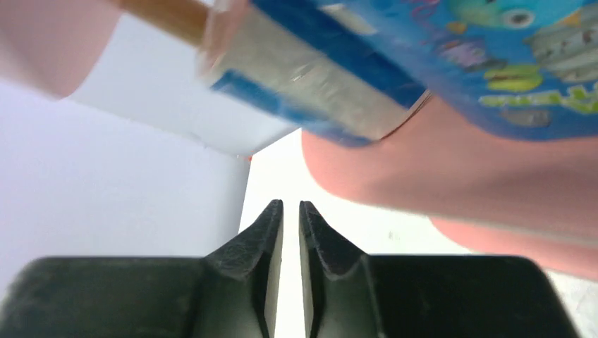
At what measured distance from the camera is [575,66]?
2.64 inches

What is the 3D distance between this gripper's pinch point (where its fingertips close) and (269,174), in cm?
59.2

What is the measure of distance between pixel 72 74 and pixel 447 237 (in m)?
0.35

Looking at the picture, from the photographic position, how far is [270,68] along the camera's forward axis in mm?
129

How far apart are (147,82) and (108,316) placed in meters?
0.66

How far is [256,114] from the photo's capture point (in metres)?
0.67

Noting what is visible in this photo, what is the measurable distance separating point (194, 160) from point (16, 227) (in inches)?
14.97

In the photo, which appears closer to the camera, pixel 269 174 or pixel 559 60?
pixel 559 60

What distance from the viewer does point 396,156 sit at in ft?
0.54

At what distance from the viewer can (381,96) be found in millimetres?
148

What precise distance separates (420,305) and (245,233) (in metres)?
0.07

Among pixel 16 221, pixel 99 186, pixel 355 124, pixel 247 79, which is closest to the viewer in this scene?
pixel 247 79

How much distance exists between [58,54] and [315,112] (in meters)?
0.13

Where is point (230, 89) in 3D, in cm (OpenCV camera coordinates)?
(-3.0, -3.6, 14.0)

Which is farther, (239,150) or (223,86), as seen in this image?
(239,150)

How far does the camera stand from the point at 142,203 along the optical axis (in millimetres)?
716

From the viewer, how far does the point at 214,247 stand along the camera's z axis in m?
0.79

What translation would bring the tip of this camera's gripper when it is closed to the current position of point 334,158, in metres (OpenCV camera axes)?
(0.029, -0.025, 0.060)

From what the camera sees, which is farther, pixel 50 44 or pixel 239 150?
pixel 239 150

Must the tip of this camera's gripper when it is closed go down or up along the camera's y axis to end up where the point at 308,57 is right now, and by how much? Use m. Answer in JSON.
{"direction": "up", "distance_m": 0.065}

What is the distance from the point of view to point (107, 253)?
25.63 inches

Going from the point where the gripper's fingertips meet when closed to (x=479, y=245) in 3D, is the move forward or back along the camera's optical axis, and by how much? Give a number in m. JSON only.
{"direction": "forward", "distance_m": 0.123}

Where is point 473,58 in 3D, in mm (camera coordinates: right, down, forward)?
(43, -27, 73)

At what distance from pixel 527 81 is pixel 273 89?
93 millimetres

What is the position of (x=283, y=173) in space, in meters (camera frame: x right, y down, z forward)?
(-0.030, 0.011, 0.686)

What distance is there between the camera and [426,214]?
0.14 m

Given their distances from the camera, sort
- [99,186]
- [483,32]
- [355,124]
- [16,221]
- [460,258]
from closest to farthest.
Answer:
[460,258]
[483,32]
[355,124]
[16,221]
[99,186]
